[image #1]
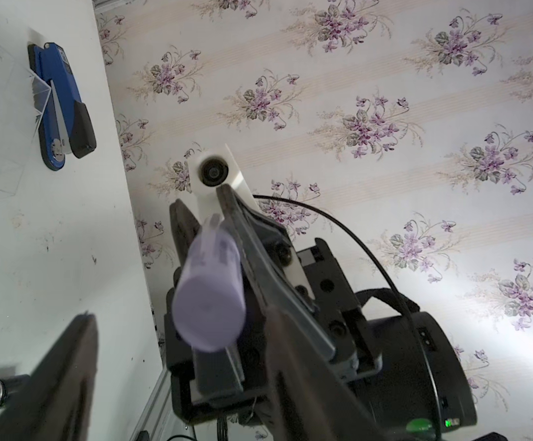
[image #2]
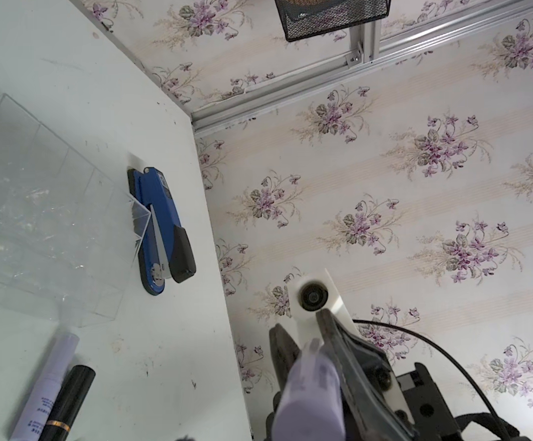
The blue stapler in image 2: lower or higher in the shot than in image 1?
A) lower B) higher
A)

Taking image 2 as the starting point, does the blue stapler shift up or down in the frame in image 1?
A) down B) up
B)

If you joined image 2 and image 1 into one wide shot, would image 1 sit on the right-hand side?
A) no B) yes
B)

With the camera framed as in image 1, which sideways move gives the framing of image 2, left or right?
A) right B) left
B)

